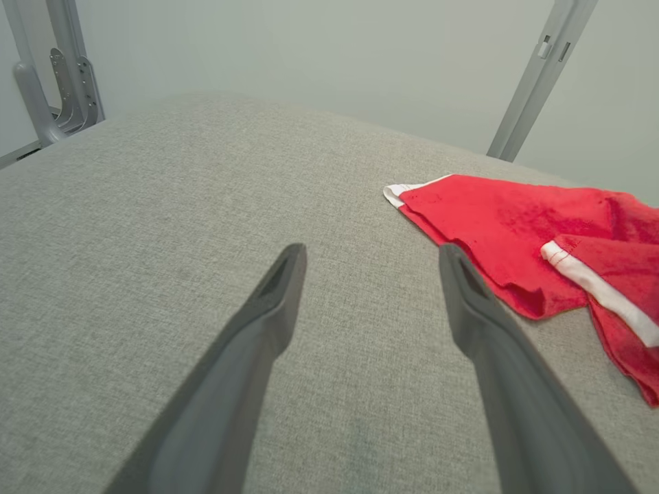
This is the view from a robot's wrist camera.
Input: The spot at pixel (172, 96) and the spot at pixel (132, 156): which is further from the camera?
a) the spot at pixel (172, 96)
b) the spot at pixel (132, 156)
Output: a
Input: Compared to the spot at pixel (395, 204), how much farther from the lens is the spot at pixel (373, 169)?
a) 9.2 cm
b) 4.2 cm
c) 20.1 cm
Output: b
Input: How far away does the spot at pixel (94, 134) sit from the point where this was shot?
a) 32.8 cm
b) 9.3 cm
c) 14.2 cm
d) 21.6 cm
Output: a
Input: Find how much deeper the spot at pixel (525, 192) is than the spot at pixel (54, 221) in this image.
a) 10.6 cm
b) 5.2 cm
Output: b
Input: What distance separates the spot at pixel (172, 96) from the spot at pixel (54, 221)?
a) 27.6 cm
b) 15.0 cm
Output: a
